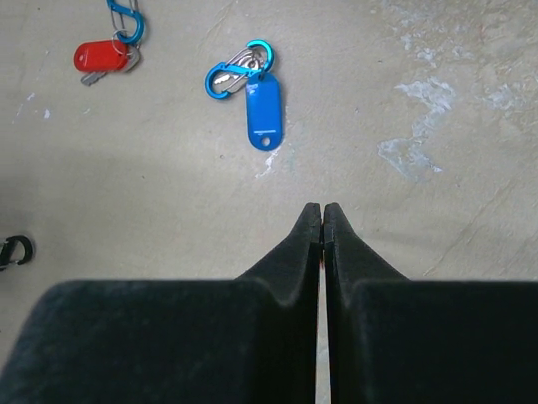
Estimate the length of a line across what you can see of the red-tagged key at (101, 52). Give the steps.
Real size ≈ 2.2 cm
Opposite edges: (101, 41), (101, 71)
Size in pixels = 71 - 41 = 30 px
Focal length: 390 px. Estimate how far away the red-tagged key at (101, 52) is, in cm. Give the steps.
Distance = focal length × real size / size in pixels = 390 × 2.2 / 30 = 28.6 cm
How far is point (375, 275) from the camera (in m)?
0.081
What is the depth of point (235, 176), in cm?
25.4
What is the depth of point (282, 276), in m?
0.080
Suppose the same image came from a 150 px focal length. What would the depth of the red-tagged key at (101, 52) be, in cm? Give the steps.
Distance = focal length × real size / size in pixels = 150 × 2.2 / 30 = 11.0 cm
